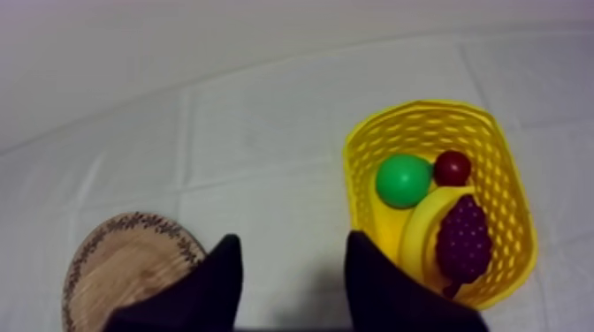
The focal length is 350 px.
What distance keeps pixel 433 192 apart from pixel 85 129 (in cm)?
64.2

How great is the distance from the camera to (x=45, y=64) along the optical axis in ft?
1.523

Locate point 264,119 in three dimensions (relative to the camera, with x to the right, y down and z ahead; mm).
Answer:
(-63, -71, 507)

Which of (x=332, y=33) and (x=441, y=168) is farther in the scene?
(x=332, y=33)

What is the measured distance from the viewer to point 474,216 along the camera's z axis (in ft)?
1.144

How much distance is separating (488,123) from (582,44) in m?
0.385

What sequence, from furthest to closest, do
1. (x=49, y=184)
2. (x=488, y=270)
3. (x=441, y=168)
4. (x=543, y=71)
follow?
(x=49, y=184), (x=543, y=71), (x=441, y=168), (x=488, y=270)

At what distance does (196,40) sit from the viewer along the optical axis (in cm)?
49.9

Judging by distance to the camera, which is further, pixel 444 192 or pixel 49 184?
pixel 49 184

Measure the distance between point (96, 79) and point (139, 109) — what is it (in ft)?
0.341

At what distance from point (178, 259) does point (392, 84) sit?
39.5 centimetres

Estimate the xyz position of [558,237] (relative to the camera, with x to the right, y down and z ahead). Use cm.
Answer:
(32.3, 9.1, 35.0)

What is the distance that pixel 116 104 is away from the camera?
59.1 cm

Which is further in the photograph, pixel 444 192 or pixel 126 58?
pixel 126 58

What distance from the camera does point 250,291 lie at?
402 mm

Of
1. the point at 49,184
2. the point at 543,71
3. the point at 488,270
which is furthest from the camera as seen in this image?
the point at 49,184

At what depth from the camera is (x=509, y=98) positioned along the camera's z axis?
0.446 meters

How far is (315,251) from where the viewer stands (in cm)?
41.1

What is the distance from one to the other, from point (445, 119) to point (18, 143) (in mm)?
911

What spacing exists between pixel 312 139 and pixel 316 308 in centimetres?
22.6

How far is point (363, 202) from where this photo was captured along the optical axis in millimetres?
376

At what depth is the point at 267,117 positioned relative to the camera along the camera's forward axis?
0.508 m

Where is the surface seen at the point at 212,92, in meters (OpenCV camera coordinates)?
(-0.158, -0.126, 0.552)
